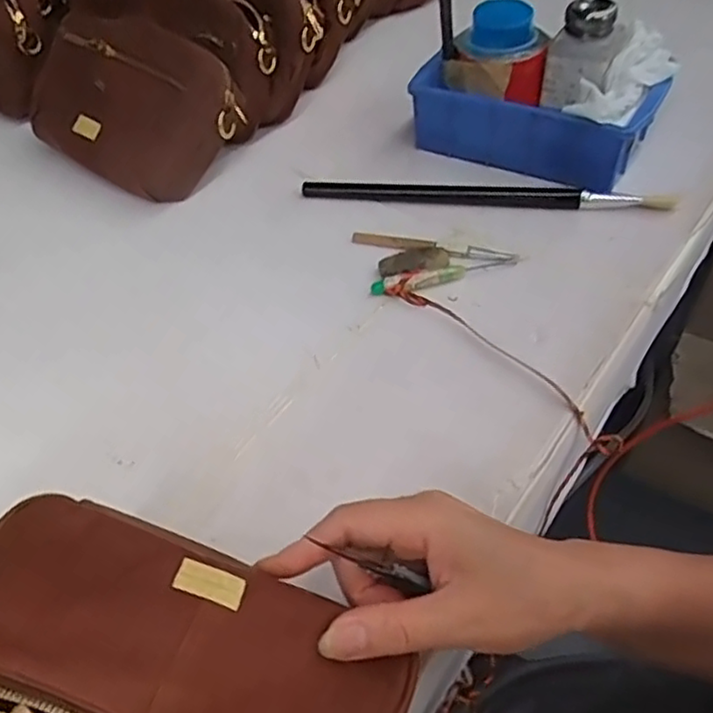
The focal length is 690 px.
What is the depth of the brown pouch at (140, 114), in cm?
60.7
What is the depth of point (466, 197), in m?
0.553
